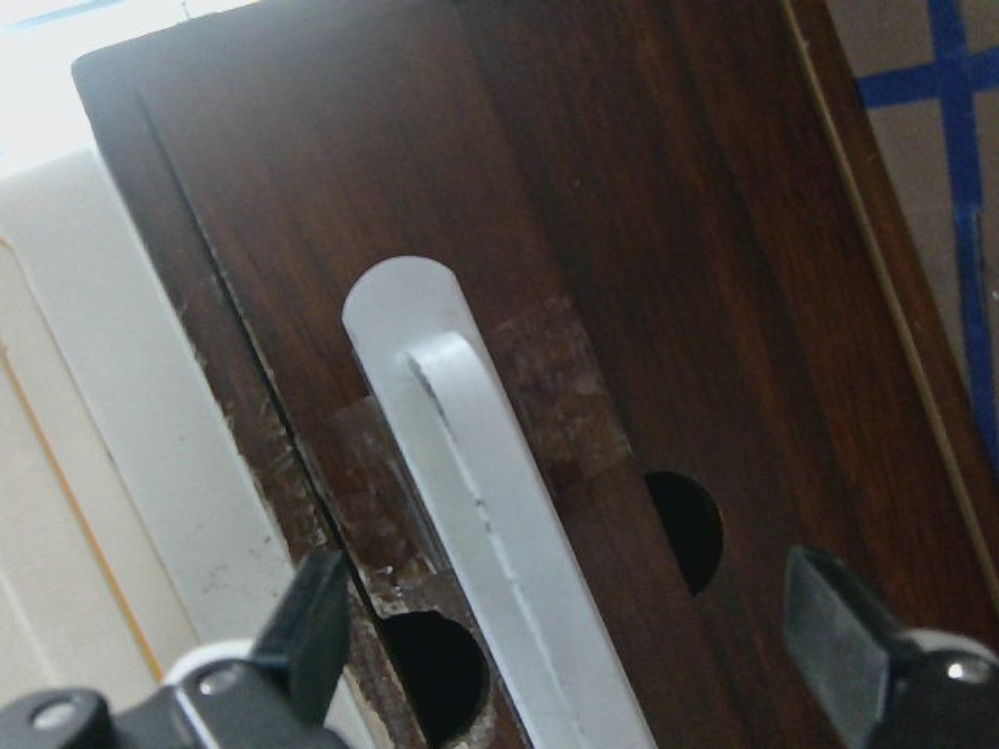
Operator: If the end effector wanted to touch the long white bar handle at x=408, y=319, how should it shift along each of its own axes?
Robot: 3.7 cm to the left, 4.6 cm up, 2.8 cm forward.
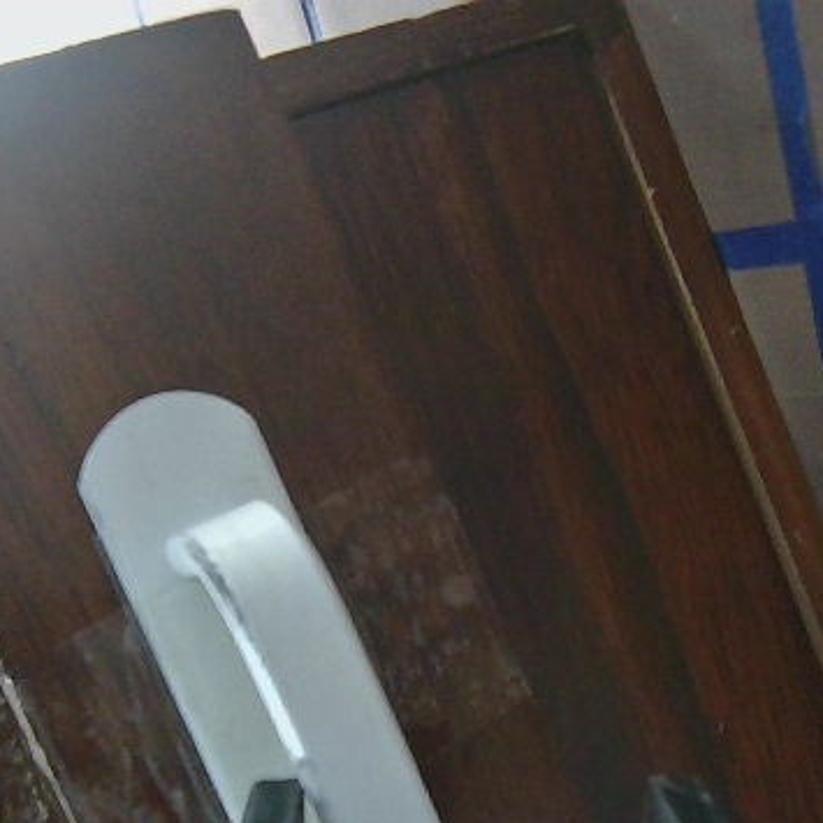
Operator: If the end effector wanted to touch the white handle at x=237, y=608, how should it shift along each of its own axes?
Robot: 3.6 cm to the left, 2.8 cm up, 1.0 cm forward.
